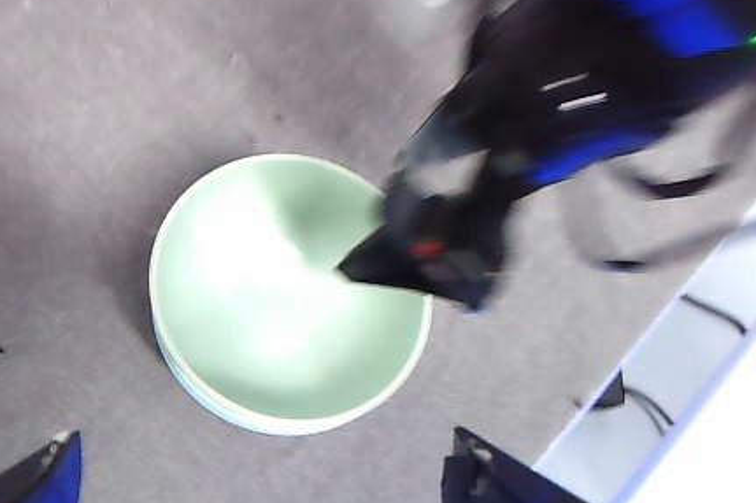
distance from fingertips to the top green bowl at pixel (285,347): 32.4 centimeters
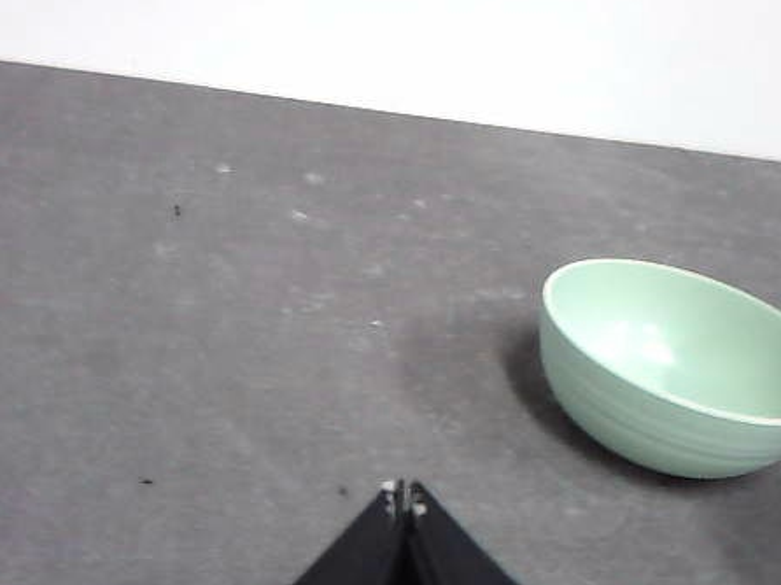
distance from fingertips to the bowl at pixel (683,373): 31.9 centimeters
